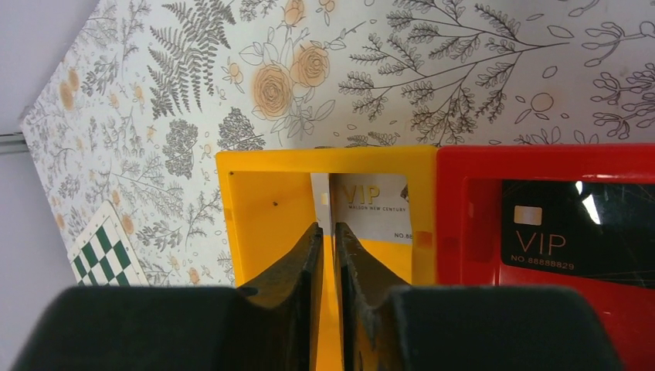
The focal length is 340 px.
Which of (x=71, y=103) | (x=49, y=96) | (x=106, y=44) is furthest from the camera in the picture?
(x=49, y=96)

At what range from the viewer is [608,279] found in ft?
0.458

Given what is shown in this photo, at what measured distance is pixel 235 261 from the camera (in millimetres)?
193

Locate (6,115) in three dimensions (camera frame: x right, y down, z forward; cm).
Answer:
(-55.3, -12.6, 56.4)

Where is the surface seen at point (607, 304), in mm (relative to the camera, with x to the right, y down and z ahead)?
(127, 52, 151)

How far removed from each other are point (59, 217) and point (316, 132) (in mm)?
599

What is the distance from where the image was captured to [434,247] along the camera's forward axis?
4.80 inches

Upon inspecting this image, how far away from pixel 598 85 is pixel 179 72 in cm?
31.1

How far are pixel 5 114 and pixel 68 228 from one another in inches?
8.48

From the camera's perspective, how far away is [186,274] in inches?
15.09

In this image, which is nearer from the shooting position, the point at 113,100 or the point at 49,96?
the point at 113,100

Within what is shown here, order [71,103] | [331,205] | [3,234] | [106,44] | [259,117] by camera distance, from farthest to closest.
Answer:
[3,234] > [71,103] > [106,44] > [259,117] > [331,205]

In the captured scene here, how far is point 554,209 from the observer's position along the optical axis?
0.475 feet

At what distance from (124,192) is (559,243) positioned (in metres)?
0.460

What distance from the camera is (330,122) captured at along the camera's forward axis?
0.229 meters

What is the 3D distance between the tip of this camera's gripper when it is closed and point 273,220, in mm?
66

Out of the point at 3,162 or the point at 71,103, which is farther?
the point at 3,162

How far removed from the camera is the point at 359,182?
20.6 cm

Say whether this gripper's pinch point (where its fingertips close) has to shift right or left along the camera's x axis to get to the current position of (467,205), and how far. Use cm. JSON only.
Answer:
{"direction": "right", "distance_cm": 4.7}

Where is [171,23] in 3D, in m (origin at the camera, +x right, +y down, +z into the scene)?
(-0.144, -0.150, 0.299)

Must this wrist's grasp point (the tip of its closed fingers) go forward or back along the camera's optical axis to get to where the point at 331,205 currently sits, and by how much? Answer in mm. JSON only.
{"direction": "forward", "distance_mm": 70}

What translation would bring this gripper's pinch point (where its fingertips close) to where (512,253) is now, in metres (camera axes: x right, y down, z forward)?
(0.088, 0.013, 0.010)

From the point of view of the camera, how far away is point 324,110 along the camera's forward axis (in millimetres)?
229

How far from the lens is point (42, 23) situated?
0.375 meters

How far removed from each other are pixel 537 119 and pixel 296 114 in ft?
0.497

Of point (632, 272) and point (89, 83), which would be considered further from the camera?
point (89, 83)

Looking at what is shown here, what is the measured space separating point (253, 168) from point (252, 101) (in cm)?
11.6
